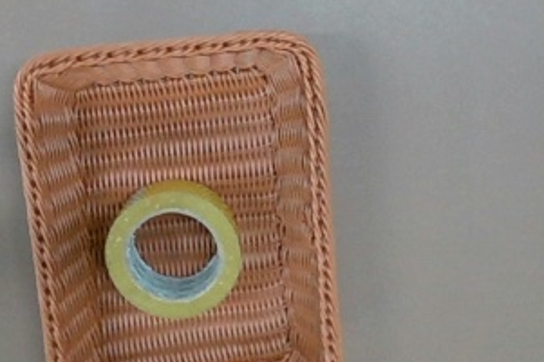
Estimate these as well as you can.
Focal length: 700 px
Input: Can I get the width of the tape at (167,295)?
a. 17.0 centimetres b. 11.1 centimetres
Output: b. 11.1 centimetres
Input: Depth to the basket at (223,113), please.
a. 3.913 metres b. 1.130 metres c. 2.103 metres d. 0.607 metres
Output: d. 0.607 metres
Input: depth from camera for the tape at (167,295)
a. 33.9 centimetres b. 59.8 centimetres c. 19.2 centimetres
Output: b. 59.8 centimetres
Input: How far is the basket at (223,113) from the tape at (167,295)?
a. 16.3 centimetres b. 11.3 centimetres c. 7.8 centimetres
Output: a. 16.3 centimetres
